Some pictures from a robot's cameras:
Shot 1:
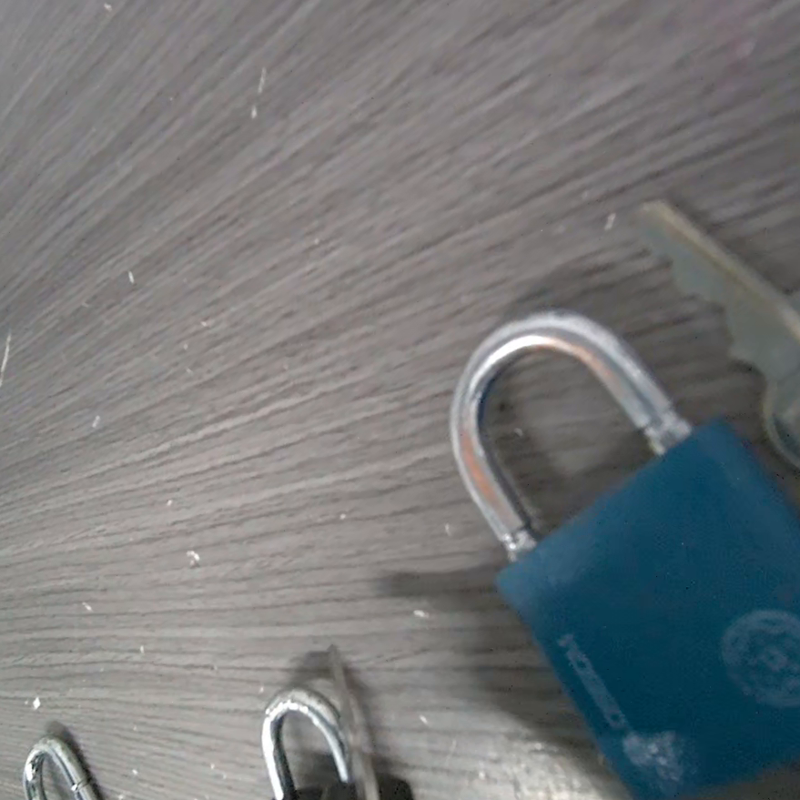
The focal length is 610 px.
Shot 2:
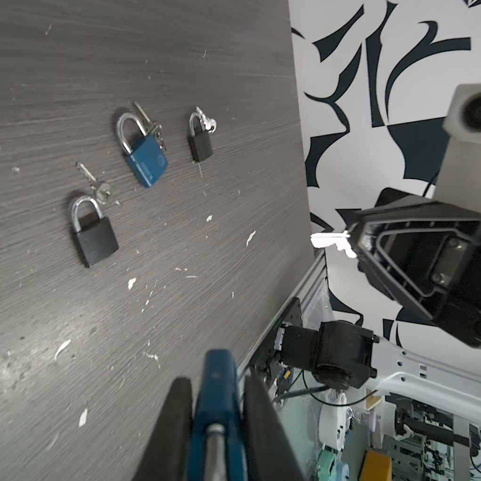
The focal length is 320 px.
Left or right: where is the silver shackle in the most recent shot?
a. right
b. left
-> b
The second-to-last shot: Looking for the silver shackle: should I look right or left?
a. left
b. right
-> b
